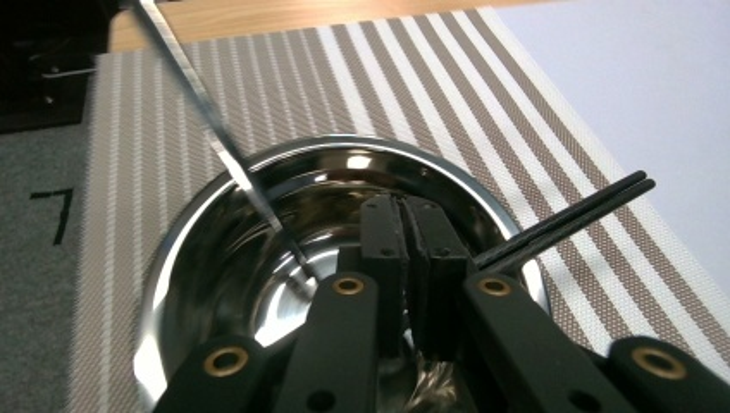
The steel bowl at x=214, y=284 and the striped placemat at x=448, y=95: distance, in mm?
Just about 192 millimetres.

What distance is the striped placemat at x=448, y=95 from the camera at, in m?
Roughly 0.25 metres.

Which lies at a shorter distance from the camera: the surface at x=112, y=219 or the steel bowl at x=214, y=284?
Should be the steel bowl at x=214, y=284.

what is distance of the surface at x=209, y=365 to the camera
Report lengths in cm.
Roughly 6 centimetres from the viewpoint.

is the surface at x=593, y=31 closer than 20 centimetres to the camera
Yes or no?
No.

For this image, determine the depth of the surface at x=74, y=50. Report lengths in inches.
Somewhere near 47 inches.

